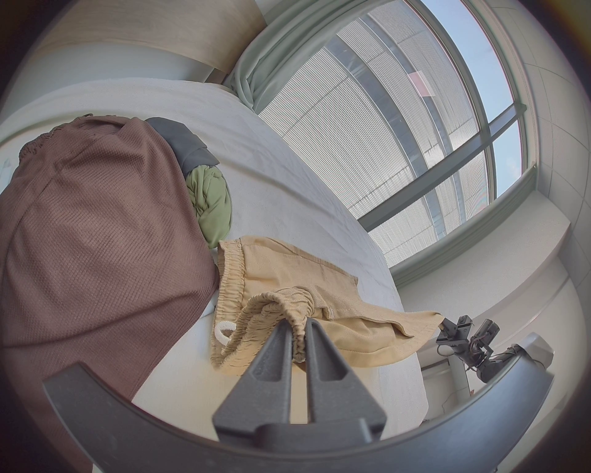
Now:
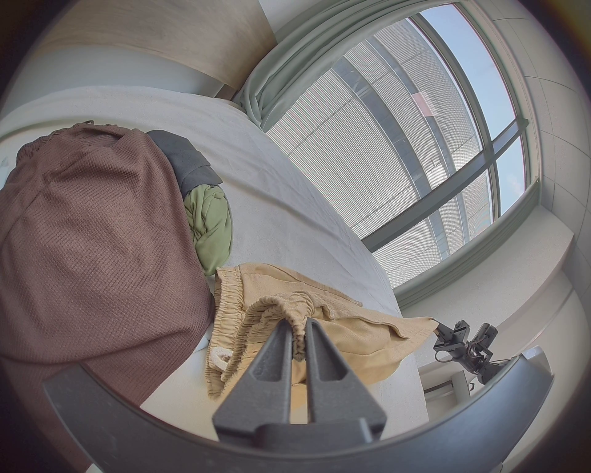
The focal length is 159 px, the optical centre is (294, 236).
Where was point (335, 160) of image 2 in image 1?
[330, 140]
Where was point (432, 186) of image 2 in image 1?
[429, 166]
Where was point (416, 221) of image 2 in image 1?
[412, 200]
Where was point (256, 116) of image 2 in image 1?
[248, 98]
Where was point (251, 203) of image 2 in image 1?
[247, 183]
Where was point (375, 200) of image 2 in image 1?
[372, 181]
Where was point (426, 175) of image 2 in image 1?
[423, 156]
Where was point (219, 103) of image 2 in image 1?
[210, 88]
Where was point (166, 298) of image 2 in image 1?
[176, 266]
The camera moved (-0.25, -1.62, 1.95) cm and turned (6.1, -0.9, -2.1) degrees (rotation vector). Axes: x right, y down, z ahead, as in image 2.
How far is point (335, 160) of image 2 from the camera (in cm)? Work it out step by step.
Same point in image 1: (330, 140)
Lens distortion: too large to triangulate
Depth by eye ≈ 110.4 cm
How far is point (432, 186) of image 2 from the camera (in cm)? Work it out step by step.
Same point in image 1: (429, 166)
Lens distortion: too large to triangulate
Depth by eye ≈ 111.2 cm
